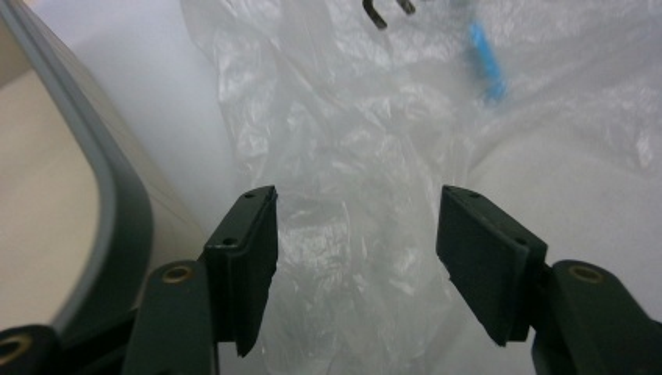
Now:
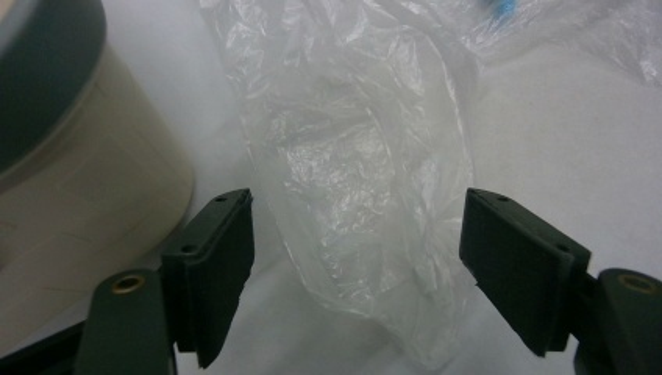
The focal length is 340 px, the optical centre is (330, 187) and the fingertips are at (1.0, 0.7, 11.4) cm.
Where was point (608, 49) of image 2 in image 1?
[601, 131]
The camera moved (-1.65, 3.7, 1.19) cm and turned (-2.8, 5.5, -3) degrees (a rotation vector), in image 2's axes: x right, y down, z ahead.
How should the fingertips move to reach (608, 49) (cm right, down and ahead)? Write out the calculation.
Same point in image 1: (601, 131)
Lens distortion: small
With the camera's turn undone = (601, 131) rotated by (2.8, -5.5, 3) degrees = (556, 131)
Parallax in y = 131 − 49 = 82 px
Pixels from centre = 131 − 187 = -56 px
Depth = (focal length × move down − pixels from centre × move ahead) ÷ parallax = (340 × 3.7 − (-56) × 1.19) ÷ 82 = (1258 − (-66.64)) ÷ 82 = 1324.64 ÷ 82 = 16.2 cm
Right of the camera ≈ 13.4 cm
Down from the camera ≈ -6.7 cm
From the fingertips = (right, down, depth) − fingertips = (13.4, -6.7, 16.2) − (1.0, 0.7, 11.4) = (12.4, -7.4, 4.8) cm
Between the fingers? no
